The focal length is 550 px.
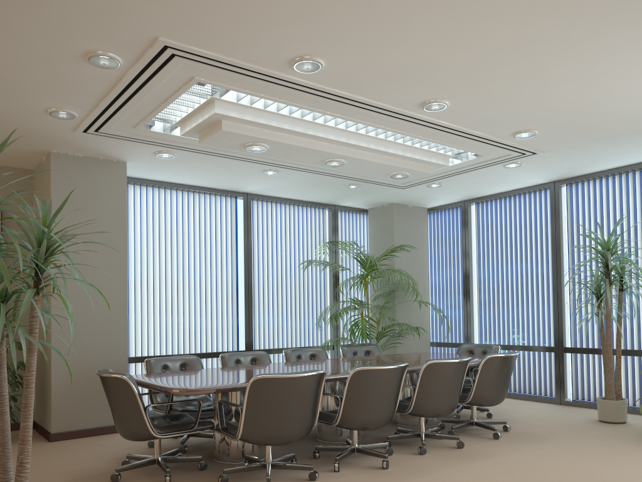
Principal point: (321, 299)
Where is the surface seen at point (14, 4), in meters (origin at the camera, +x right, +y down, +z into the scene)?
(-1.72, -1.66, 3.11)

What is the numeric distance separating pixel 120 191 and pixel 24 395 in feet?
14.5

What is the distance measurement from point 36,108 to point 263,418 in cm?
323

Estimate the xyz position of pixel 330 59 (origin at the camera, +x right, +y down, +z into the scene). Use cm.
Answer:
(6, -167, 384)

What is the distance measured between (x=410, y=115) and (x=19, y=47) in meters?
3.06

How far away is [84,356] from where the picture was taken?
19.5 ft

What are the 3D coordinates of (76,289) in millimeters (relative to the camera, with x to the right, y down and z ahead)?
(-2621, -116, 5918)

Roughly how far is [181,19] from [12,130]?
9.13ft

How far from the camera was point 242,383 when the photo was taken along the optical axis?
14.1 ft

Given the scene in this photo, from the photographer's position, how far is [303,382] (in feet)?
13.2

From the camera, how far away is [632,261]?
6.28 metres

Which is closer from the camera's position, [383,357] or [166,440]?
[166,440]

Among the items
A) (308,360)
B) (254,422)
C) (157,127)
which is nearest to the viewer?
(254,422)

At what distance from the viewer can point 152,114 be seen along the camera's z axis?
4804 mm

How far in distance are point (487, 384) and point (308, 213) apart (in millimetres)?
4360

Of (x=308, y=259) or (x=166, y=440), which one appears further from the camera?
(x=308, y=259)

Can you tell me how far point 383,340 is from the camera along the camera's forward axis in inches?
355

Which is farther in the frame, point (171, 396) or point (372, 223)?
point (372, 223)

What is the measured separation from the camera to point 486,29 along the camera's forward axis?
3474mm

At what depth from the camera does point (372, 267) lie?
8270 millimetres

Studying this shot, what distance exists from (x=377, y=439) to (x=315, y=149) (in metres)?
2.94

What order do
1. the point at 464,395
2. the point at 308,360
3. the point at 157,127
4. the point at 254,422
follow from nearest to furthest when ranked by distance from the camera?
the point at 254,422 < the point at 157,127 < the point at 464,395 < the point at 308,360

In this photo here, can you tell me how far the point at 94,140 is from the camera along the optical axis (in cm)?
550
